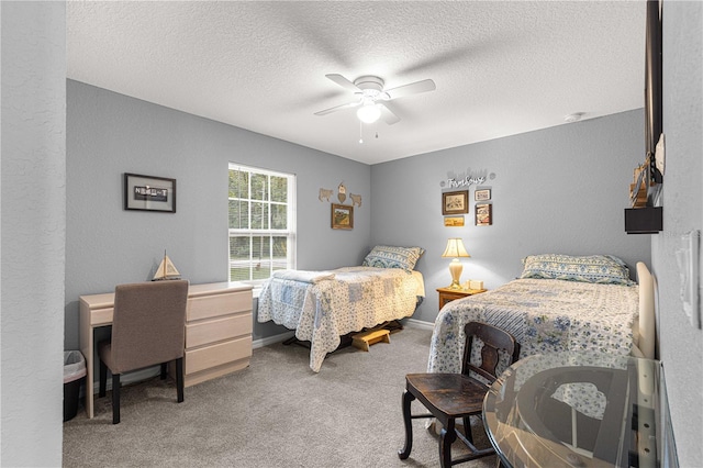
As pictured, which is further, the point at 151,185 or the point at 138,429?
the point at 151,185

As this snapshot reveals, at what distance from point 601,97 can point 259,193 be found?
3.48 m

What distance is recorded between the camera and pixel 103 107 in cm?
277

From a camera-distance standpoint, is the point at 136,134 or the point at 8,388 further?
the point at 136,134

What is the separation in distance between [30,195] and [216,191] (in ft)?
10.2

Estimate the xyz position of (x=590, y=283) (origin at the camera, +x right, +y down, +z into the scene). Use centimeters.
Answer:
(219, 46, 312)

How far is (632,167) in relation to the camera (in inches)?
129

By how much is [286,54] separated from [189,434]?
98.7 inches

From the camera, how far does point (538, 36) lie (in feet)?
6.69

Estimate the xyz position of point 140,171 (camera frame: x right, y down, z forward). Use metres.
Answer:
(-1.86, -0.55, 2.99)

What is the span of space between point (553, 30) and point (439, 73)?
742 mm

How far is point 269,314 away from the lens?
12.2ft

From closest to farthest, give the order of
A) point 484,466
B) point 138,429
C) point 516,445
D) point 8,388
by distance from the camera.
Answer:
point 8,388, point 516,445, point 484,466, point 138,429

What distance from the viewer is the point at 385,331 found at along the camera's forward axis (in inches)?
158

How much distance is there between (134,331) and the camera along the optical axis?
7.53 ft

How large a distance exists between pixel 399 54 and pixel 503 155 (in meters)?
2.36

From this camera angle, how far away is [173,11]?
184 centimetres

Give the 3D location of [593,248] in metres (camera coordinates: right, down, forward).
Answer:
(2.46, 0.15, 3.45)

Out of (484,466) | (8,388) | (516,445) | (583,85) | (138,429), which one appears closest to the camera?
(8,388)

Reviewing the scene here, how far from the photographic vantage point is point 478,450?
1855 millimetres

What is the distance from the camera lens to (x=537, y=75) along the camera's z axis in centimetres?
251

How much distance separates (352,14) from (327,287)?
7.33 ft

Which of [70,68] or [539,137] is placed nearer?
[70,68]
